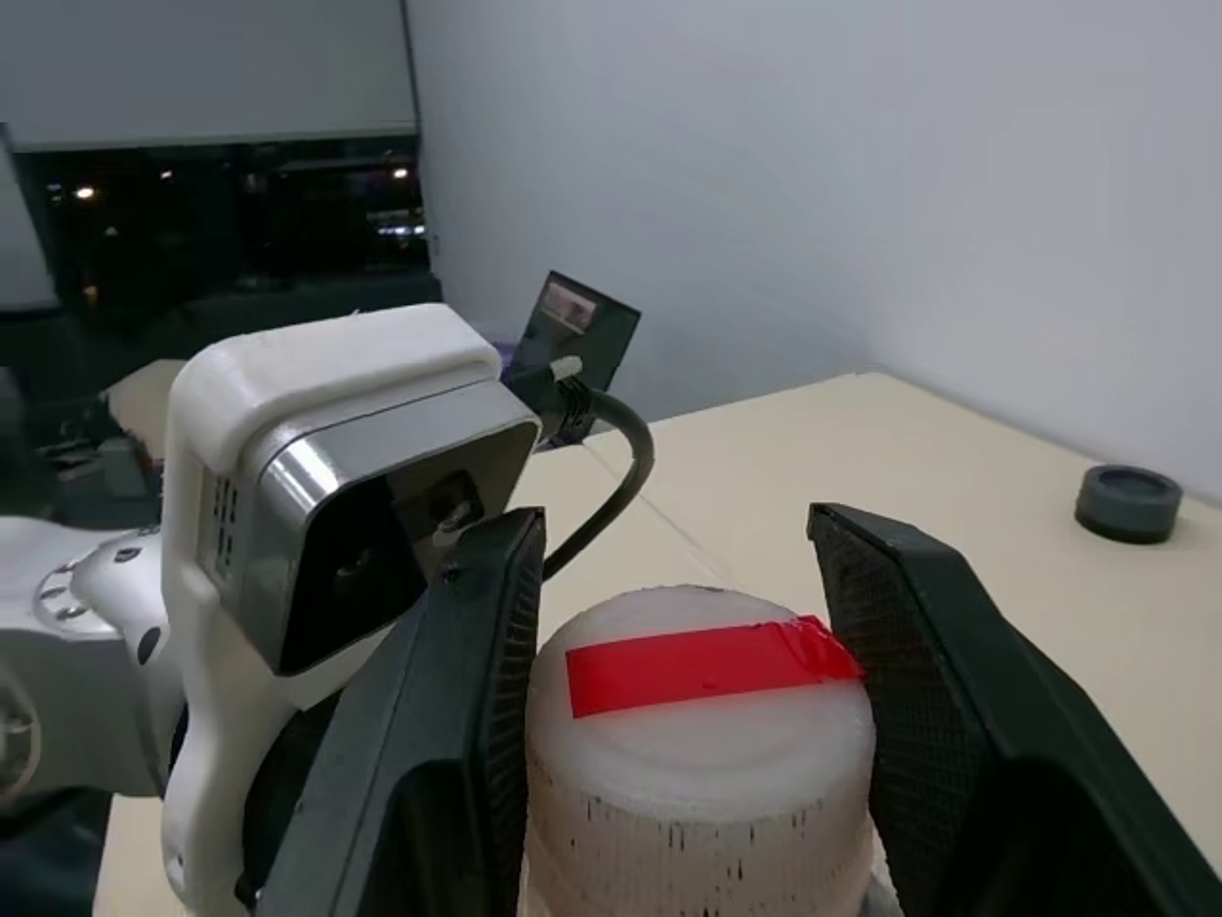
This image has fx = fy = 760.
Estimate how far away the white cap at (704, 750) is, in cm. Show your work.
Physical size ≈ 3.6 cm
Edge pixels: (527, 750), (873, 750)
Apparent size = 873 - 527 = 346 px
Distance from the camera = focal length * physical size / apparent size = 760 * 3.6 / 346 = 7.9 cm
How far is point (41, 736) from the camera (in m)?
0.184
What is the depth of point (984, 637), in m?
0.069
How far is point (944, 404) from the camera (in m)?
0.767
